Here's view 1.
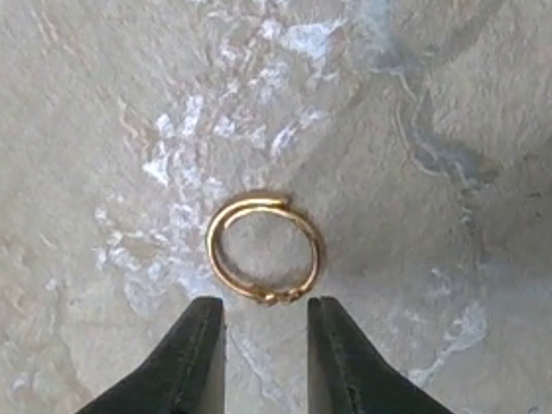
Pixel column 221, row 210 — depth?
around 15.8 centimetres

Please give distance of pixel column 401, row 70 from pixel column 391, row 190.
around 2.1 centimetres

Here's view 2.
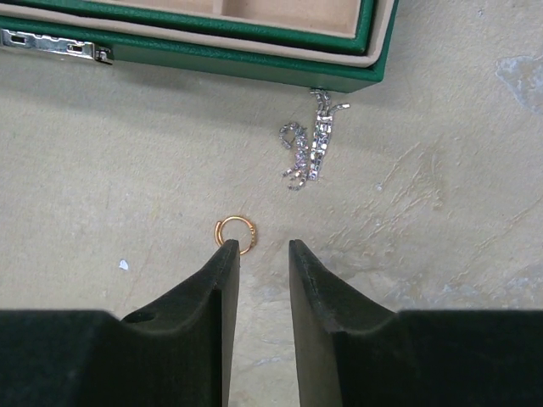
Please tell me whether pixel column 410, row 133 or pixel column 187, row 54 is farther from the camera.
pixel column 410, row 133

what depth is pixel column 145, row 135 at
around 18.7 centimetres

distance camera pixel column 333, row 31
around 12.2 centimetres

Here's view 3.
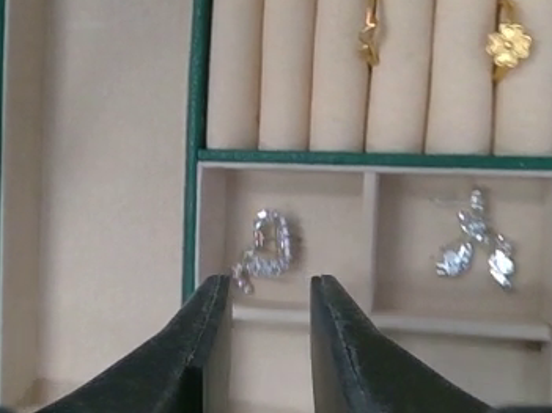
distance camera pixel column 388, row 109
around 17.9 centimetres

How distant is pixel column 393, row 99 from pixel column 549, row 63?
around 3.9 centimetres

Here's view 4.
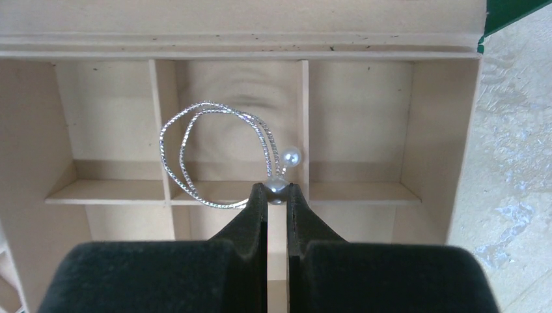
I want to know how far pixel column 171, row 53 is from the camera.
around 11.5 centimetres

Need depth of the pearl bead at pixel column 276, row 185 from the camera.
around 13.7 centimetres

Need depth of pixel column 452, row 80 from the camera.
around 13.7 centimetres

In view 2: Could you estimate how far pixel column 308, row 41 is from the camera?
around 12.1 centimetres

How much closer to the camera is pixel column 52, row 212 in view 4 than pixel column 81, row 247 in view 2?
4.1 centimetres

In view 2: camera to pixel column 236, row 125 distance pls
around 18.5 centimetres

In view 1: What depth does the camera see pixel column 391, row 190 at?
around 14.7 centimetres

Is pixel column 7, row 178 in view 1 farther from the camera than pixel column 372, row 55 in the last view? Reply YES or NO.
YES

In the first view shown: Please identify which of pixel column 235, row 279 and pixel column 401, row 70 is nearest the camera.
pixel column 401, row 70

